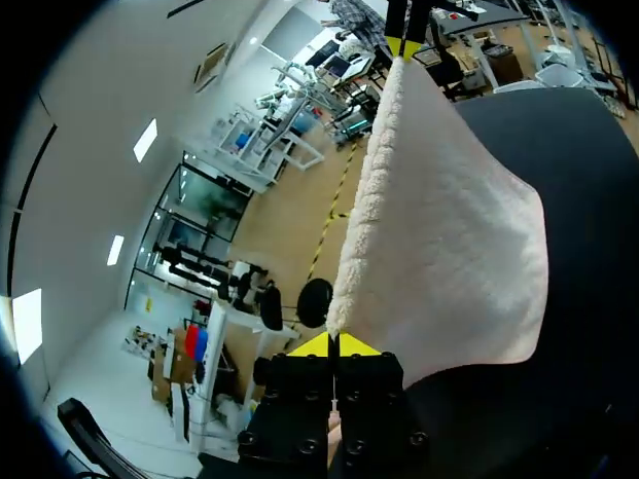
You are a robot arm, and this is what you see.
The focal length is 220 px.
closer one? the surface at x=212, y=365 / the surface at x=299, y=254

The surface at x=212, y=365.

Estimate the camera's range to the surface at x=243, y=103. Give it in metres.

3.16 m.

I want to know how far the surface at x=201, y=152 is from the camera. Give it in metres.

3.06 m.

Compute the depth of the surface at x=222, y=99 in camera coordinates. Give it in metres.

2.92 m.

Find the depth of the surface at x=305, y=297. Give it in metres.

1.27 m.

